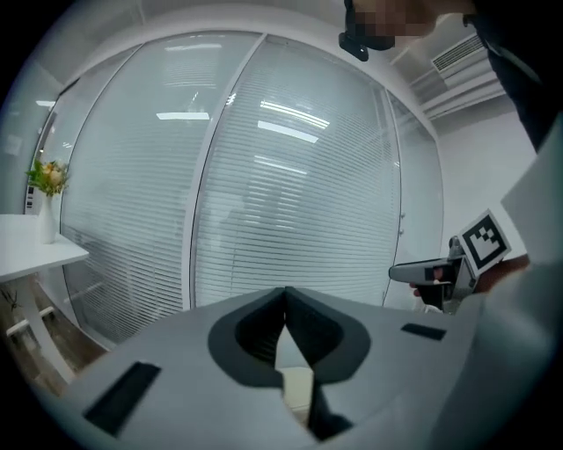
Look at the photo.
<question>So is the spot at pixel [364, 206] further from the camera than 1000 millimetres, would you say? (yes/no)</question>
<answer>no</answer>
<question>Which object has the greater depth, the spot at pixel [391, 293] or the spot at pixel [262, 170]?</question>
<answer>the spot at pixel [391, 293]</answer>
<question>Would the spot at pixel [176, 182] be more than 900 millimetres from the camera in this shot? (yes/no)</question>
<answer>no</answer>
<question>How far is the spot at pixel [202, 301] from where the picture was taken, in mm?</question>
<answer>447 millimetres</answer>
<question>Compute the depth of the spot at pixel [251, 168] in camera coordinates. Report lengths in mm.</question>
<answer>465 millimetres</answer>
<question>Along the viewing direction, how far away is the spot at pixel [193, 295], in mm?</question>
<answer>430 millimetres</answer>
